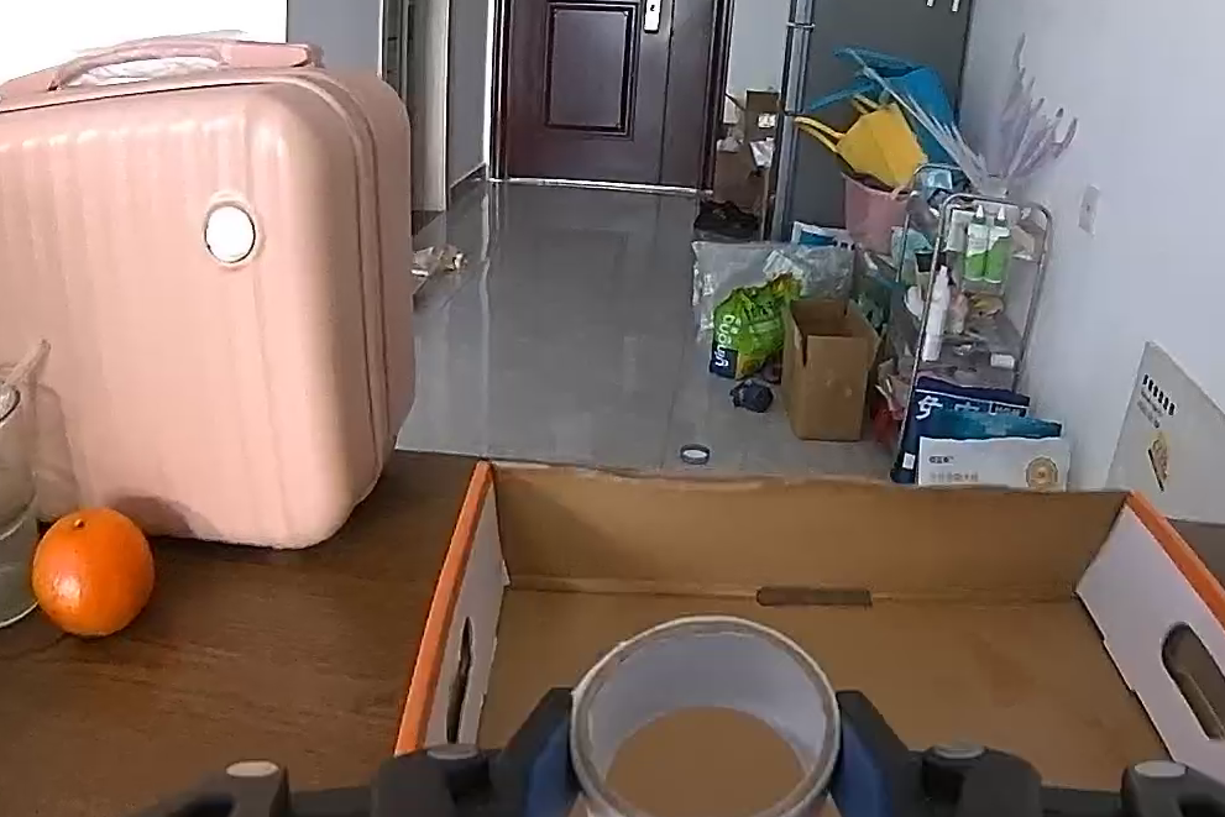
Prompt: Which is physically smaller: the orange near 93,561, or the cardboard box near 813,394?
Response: The orange.

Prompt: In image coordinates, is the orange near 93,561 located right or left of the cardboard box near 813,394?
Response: Left.

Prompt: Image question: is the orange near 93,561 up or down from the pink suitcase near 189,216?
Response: Down.

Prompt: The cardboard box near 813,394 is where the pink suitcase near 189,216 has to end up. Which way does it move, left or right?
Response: Right.

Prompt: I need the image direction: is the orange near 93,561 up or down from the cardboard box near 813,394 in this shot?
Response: Down.

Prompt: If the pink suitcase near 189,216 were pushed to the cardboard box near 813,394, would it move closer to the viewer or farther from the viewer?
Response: Farther.

